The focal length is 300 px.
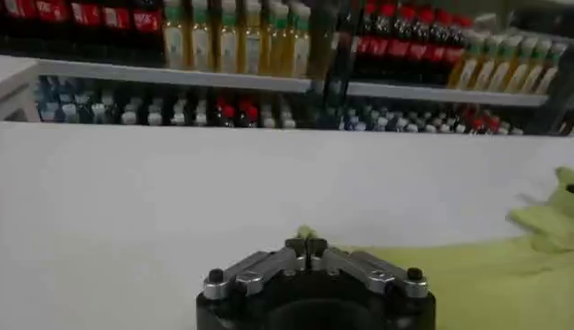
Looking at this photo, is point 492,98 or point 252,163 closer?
point 252,163

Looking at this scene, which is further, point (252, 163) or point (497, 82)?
point (497, 82)

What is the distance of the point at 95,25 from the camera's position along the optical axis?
779mm

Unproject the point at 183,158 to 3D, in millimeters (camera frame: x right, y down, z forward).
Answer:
(-124, -7, 357)

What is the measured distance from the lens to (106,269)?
0.716ft

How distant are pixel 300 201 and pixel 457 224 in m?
0.17

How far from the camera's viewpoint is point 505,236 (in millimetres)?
318

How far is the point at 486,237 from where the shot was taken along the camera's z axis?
313 mm

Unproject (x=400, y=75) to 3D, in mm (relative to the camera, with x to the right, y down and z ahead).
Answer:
(396, -312, 1041)

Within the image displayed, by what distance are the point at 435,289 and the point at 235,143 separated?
0.926 feet

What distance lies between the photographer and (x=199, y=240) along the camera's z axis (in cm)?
25.4

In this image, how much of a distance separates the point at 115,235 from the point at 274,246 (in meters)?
0.13

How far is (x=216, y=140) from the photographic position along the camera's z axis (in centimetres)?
40.4

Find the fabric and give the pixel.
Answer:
[306,236]

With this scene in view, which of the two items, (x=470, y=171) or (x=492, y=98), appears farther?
(x=492, y=98)

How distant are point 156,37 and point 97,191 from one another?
26.88 inches

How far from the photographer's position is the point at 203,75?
0.87m

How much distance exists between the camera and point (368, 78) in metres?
1.01
